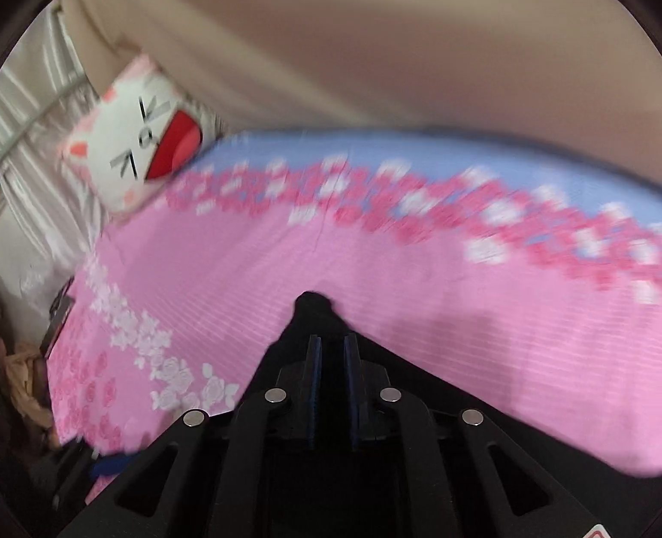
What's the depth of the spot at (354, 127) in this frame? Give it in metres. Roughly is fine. 0.36 m
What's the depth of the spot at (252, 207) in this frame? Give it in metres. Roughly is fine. 0.32 m
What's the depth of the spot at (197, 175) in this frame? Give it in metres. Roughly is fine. 0.48 m
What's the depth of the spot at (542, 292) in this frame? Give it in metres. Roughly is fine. 0.15 m
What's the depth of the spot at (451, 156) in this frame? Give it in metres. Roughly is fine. 0.27 m
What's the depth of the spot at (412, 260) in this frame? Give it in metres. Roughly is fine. 0.20 m
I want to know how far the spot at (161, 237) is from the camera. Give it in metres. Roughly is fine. 0.36 m
